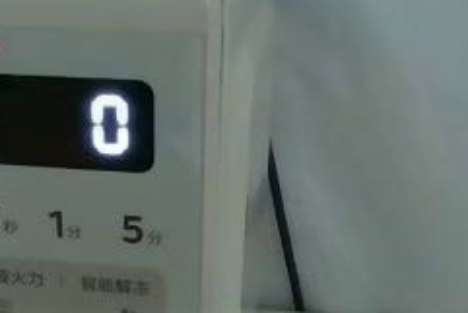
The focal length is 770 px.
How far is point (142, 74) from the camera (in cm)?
18.4
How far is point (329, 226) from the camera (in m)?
0.505
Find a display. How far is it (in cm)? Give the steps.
Location: (76, 123)
Opposite edges: (49, 166), (53, 77)
Size in the image = sqrt((53 - 49)^2 + (166 - 77)^2) = 89 px
Physical size ≈ 2.3 cm
Distance = focal length * physical size / size in the image = 770 * 2.3 / 89 = 19.9 cm
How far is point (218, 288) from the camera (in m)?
0.212
